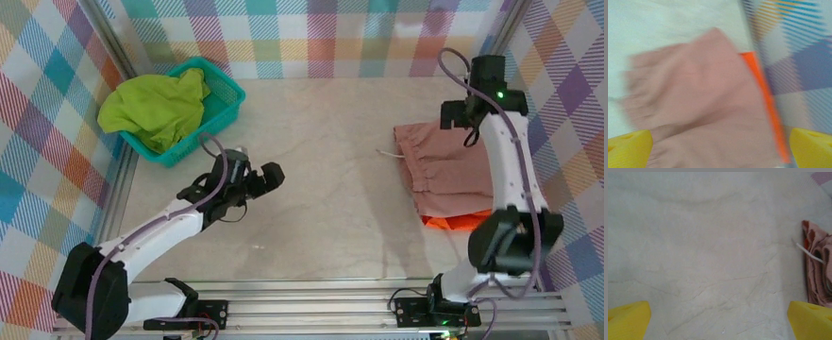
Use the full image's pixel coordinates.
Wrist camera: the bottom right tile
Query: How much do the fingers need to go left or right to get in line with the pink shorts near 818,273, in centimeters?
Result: Close to 28.4 centimeters right.
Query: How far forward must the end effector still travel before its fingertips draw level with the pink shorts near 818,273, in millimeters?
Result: Estimated 256 millimeters.
